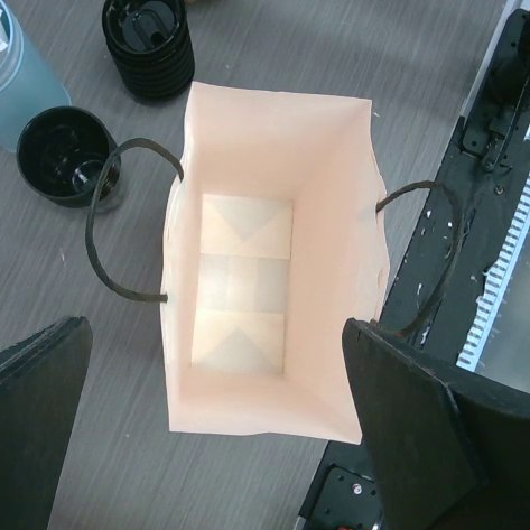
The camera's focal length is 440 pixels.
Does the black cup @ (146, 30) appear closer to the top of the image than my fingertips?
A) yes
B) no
A) yes
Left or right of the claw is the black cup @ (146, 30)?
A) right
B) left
B) left
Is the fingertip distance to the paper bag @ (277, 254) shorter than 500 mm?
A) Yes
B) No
A) Yes
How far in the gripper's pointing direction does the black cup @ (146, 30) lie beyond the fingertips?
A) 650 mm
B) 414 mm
B) 414 mm
